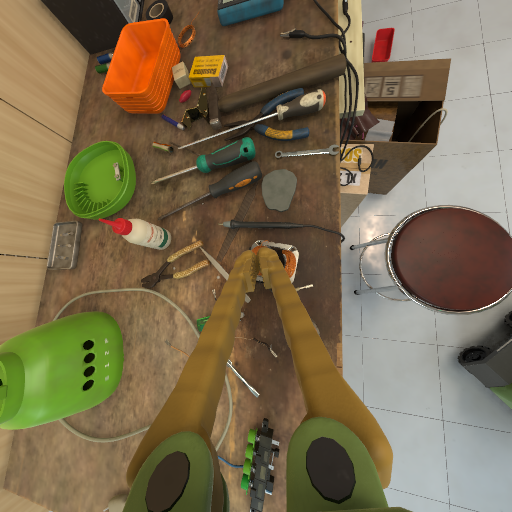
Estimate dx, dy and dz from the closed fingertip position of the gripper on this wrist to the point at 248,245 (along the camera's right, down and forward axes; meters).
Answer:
(-0.015, -0.025, 0.153)

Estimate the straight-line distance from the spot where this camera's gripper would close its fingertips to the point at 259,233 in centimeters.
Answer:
15.9

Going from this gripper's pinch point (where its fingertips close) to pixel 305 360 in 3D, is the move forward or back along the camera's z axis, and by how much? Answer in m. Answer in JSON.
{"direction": "back", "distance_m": 0.111}

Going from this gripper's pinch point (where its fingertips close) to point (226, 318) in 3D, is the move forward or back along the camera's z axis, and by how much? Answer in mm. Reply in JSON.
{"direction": "back", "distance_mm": 80}

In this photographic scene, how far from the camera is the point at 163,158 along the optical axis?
15.63 inches

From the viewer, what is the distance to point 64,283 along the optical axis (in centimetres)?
41.0

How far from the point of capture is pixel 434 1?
40.26 inches

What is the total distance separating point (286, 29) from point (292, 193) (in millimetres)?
359

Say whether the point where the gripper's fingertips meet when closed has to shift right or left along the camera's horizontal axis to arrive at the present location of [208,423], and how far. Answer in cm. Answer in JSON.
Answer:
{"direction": "left", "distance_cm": 1.7}

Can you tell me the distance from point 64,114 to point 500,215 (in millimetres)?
1629

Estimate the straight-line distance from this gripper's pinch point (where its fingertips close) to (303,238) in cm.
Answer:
15.8

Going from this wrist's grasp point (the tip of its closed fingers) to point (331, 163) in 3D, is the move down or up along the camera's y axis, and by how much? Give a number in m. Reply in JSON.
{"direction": "up", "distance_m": 0.165}

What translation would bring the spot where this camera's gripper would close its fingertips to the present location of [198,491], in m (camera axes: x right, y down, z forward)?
(-0.014, 0.043, -0.135)

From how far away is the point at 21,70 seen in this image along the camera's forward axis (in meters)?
0.389

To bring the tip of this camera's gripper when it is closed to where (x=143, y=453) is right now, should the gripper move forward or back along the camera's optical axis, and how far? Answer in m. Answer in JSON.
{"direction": "back", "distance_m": 0.126}

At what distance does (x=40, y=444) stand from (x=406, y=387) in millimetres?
1200

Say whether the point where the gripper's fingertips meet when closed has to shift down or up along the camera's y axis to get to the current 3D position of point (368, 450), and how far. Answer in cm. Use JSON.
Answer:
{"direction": "down", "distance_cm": 3.7}

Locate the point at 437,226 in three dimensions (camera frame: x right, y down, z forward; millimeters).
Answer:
(476, -77, 480)

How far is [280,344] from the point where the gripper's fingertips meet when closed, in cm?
18.3

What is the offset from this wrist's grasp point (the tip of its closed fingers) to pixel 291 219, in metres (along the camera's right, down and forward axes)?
(0.059, -0.069, 0.142)
